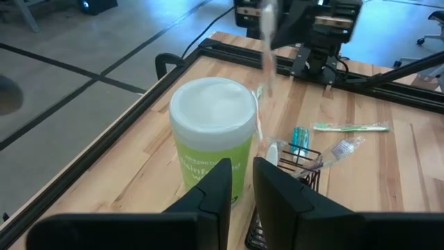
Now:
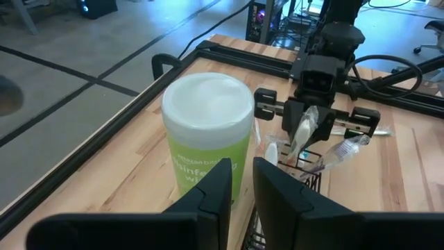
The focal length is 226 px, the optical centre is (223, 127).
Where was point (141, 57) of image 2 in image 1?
[143, 52]
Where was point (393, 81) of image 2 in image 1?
[393, 77]
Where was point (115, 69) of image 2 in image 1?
[117, 65]
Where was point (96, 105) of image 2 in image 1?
[99, 102]
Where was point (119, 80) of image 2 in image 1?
[122, 77]
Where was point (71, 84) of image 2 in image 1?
[74, 81]
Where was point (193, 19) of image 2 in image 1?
[193, 13]
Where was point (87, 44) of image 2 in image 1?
[89, 41]
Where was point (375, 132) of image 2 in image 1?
[374, 129]
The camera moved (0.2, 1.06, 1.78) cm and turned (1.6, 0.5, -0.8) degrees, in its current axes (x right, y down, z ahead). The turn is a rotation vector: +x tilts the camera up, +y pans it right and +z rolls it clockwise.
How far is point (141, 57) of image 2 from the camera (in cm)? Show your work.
Match in image 1: (143, 52)
Lens distortion: small
Without the rotation = (143, 52) rotated by (-1.6, -0.5, 0.8) degrees = (143, 58)
Shift in x = 143 - 141 = 2 px, too small to triangulate
Depth ~ 249.3 cm
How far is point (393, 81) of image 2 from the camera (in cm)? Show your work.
Match in image 1: (393, 77)
Lens distortion: small
Without the rotation = (393, 77) rotated by (-1.6, -0.5, 0.8) degrees = (390, 86)
Shift in y = 86 - 81 = 5 px, too small to triangulate
Depth ~ 56.3 cm
